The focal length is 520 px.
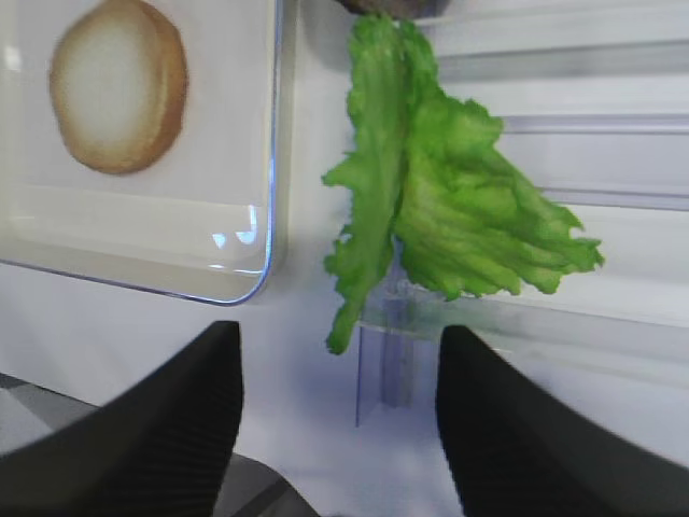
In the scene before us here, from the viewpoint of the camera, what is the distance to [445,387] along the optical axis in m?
0.114

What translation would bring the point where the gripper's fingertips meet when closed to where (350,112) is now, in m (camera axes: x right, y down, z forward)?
(0.001, -0.057, 0.006)

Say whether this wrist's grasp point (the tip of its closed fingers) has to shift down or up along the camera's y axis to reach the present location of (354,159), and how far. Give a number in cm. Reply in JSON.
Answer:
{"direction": "up", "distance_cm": 4.5}

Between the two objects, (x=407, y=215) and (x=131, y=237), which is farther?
(x=131, y=237)

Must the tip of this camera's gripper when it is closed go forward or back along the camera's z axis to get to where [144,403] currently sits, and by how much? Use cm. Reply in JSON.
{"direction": "back", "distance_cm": 4.2}

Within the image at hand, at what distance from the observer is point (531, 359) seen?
222mm

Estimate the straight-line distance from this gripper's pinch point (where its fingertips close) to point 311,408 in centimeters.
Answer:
16.9

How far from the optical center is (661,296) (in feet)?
0.649

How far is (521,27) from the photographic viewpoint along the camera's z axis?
0.212 meters

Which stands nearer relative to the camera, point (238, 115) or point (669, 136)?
point (669, 136)

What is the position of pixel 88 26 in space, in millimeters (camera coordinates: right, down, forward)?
(-145, -121, 296)

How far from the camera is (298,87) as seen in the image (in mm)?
260

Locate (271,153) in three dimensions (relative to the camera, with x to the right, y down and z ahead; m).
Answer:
(-0.038, -0.045, 0.265)

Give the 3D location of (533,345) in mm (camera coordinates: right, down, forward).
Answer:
(78, 43, 221)

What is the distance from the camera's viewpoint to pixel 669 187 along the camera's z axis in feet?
0.634

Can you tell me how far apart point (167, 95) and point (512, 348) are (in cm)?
21.3

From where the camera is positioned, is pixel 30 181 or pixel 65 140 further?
pixel 30 181

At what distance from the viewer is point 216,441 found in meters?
0.102

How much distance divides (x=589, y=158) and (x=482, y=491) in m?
0.153

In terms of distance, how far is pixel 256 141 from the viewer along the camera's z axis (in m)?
0.272

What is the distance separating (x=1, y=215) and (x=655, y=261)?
0.398 meters

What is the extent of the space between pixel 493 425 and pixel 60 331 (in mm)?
358

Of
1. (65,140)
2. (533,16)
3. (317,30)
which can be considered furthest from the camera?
(65,140)

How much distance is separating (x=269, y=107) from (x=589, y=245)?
0.177 m

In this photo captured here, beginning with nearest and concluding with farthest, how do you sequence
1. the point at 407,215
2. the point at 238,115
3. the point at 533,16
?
the point at 407,215 < the point at 533,16 < the point at 238,115

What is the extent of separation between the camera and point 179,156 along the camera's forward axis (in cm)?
29.7

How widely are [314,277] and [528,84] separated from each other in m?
0.132
